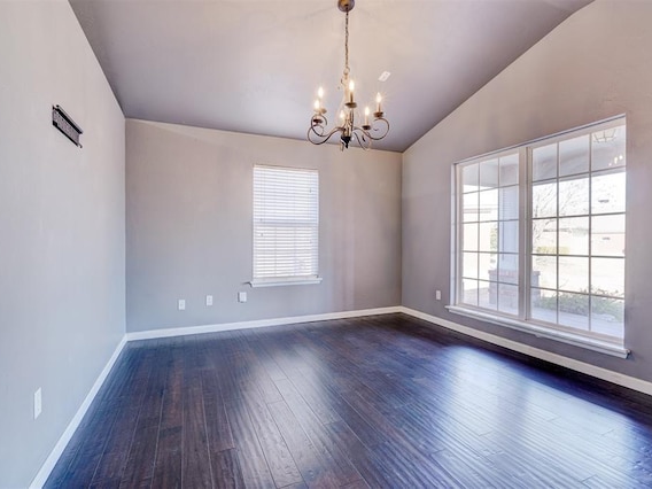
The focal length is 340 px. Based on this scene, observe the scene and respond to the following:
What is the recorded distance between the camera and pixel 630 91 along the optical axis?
8.73 feet

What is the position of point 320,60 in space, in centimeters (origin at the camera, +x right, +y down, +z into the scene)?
(-5, -179, 330)

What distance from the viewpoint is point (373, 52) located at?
3.26m

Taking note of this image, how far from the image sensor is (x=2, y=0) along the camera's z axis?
1.38 metres

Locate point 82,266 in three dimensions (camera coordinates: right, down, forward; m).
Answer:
(-1.69, 0.15, 2.38)

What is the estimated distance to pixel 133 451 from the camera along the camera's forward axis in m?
1.96

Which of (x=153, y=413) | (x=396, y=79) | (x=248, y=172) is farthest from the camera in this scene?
(x=248, y=172)

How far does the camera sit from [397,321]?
16.0 ft

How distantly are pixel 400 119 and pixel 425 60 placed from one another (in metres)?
1.03

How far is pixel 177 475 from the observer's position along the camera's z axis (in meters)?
1.76

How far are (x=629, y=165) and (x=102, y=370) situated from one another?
4.64m

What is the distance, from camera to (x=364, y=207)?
5221 millimetres

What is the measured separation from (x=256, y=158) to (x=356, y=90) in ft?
5.25

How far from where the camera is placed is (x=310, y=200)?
4891mm

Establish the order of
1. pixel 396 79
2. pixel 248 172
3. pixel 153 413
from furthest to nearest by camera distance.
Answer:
pixel 248 172 > pixel 396 79 > pixel 153 413

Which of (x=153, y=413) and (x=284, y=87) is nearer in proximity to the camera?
(x=153, y=413)

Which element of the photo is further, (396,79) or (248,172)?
(248,172)

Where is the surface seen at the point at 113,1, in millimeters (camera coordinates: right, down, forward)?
(-1510, -1723, 2444)

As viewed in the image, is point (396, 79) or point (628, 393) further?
point (396, 79)

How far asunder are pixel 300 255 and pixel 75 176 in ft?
9.66

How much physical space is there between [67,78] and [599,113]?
3.99 meters

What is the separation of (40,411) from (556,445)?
279 cm

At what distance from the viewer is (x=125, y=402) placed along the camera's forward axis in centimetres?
255
